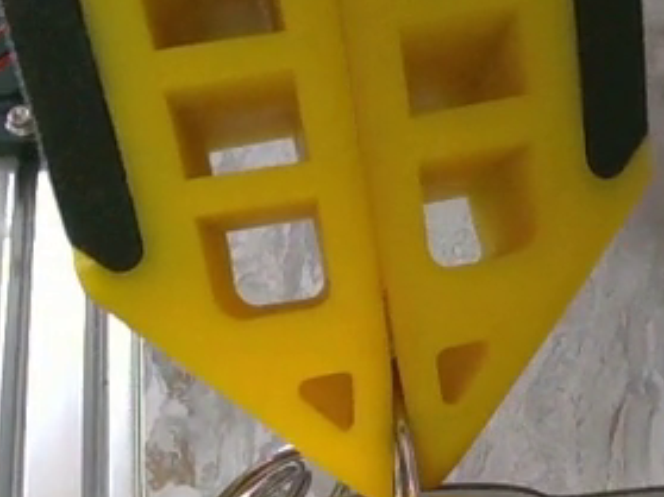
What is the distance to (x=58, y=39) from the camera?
73mm

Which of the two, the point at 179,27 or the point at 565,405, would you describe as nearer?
the point at 179,27

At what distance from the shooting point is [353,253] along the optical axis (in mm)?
81

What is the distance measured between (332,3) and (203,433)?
29.6cm

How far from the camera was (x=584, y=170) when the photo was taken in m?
0.08

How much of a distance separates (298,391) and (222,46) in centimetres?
3.1

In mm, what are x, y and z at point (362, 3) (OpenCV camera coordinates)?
(3, -20, 74)

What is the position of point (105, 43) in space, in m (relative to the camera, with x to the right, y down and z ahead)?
(-0.018, -0.016, 0.073)

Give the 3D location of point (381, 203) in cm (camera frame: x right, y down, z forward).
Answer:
(0.4, -0.4, 7.9)

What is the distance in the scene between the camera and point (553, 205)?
0.08 meters

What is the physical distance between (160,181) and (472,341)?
0.03 meters

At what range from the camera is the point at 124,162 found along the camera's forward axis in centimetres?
7.6

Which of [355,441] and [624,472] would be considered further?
[624,472]

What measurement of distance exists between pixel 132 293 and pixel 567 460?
0.30 m

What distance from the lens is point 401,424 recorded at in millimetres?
87

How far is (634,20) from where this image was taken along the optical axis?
7.6 cm

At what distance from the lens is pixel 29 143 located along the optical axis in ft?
1.32

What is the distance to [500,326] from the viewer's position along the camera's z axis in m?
0.08

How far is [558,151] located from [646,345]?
1.046 feet

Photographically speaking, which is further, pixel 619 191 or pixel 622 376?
pixel 622 376
